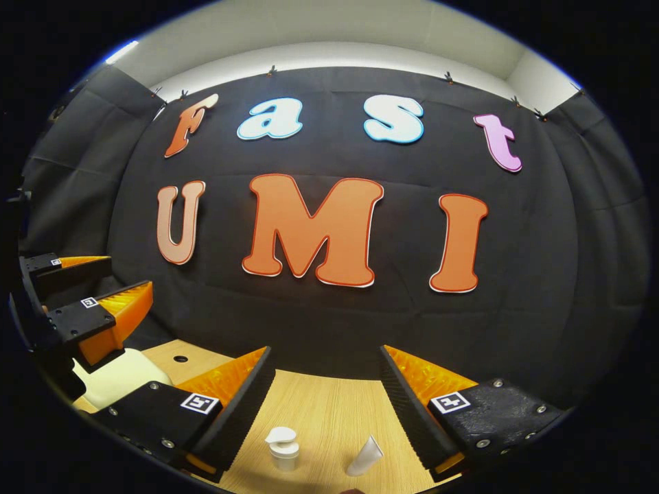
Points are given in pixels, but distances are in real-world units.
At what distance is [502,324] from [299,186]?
780 millimetres

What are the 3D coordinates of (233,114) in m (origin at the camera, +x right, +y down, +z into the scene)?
(-0.323, -0.521, 0.565)

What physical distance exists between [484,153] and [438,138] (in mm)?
167

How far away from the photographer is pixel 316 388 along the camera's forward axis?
0.517 meters

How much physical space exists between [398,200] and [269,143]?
1.330 feet

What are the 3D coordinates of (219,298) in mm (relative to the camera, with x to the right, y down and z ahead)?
(-328, 173, 575)

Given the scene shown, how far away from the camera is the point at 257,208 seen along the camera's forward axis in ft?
1.796

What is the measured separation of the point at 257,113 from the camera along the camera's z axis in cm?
55.8

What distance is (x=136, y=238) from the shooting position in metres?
0.604

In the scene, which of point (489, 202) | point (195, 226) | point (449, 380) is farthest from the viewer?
point (195, 226)

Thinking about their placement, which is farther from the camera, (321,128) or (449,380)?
(321,128)

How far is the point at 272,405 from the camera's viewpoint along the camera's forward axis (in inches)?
15.77

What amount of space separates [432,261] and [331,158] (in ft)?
1.306

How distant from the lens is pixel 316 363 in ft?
1.852

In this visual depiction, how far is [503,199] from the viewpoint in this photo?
48.2 centimetres

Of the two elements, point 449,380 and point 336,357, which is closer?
point 449,380

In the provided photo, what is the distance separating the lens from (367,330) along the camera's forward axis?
0.539 metres

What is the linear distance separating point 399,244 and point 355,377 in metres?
0.471

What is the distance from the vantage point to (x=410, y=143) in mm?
512

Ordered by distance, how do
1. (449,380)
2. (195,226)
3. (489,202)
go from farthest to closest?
(195,226)
(489,202)
(449,380)

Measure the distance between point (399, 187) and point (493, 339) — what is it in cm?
62.1

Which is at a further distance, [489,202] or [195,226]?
[195,226]

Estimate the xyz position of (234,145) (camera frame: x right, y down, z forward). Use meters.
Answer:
(-0.290, -0.359, 0.562)
